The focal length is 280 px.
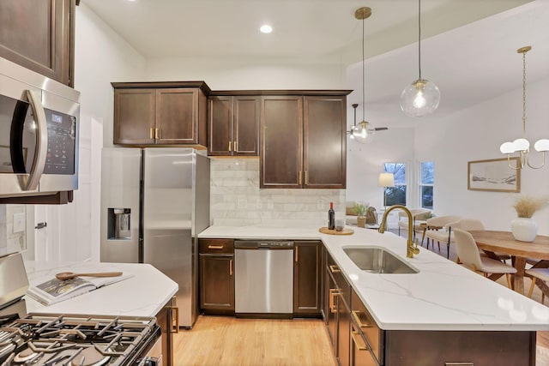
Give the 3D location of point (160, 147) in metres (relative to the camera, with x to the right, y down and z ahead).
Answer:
(-1.21, -0.38, 2.94)

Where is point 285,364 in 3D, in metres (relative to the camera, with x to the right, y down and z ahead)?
(0.09, 1.46, 2.21)

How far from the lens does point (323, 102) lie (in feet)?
10.2

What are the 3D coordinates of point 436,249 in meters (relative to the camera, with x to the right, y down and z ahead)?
(3.60, 1.47, 6.12)

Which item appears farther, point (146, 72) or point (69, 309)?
point (146, 72)

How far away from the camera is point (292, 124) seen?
3104 mm

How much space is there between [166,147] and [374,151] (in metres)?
6.63

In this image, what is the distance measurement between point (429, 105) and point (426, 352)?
70.8 inches

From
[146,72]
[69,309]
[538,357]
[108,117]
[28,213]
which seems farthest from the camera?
[146,72]

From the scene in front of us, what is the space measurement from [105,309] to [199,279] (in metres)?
1.79

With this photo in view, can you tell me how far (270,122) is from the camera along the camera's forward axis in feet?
10.2

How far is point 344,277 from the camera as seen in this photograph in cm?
174

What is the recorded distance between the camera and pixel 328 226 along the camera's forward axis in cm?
310

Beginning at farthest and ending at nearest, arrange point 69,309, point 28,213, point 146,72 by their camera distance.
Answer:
1. point 146,72
2. point 28,213
3. point 69,309

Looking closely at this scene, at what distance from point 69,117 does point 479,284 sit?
6.94ft

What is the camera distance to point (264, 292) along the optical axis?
112 inches

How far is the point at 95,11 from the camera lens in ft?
8.44

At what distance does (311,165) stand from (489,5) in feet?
7.05

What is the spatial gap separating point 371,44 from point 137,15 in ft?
8.00

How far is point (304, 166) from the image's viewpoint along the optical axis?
10.2ft

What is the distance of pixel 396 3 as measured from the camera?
96.8 inches

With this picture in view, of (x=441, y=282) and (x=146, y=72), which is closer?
(x=441, y=282)

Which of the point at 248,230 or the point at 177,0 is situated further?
the point at 248,230
